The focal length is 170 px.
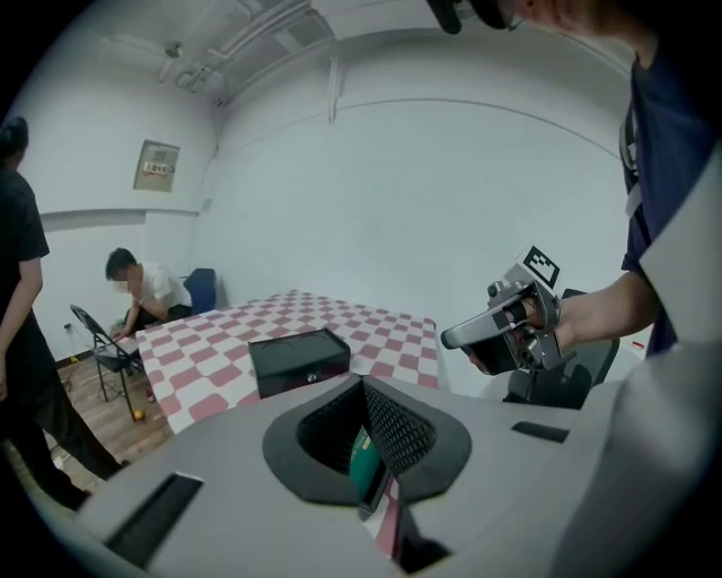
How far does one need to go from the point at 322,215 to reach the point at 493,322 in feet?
3.692

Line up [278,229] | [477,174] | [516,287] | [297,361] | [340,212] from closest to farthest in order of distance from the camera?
[516,287] → [297,361] → [477,174] → [340,212] → [278,229]

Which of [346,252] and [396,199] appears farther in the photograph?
[346,252]

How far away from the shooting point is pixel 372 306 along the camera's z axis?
1.056m

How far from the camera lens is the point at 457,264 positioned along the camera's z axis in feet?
2.757

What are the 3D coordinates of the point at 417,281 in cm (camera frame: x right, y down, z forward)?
(32.2, -4.6, 93.3)

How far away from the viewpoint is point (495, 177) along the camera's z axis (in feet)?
2.202

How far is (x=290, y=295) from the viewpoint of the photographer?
3.659 feet

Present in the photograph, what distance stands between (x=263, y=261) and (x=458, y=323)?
152.4 centimetres

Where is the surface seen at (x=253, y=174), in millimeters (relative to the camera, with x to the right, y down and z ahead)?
(-988, -1061, 1230)

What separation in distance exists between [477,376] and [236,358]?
1.210 meters

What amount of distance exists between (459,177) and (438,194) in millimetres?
157

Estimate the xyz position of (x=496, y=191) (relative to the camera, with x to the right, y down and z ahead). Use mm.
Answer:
(721, -524, 687)

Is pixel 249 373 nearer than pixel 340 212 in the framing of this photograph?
Yes

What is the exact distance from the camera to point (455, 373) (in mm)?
895

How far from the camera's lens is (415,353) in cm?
57.5

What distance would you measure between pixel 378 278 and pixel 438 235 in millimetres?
417

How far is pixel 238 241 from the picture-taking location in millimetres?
1417

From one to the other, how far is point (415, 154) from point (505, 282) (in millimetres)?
969

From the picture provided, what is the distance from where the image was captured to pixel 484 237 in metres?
0.762

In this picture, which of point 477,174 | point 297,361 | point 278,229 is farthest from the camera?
point 278,229

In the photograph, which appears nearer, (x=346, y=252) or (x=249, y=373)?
(x=249, y=373)

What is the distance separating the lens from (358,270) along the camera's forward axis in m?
1.046
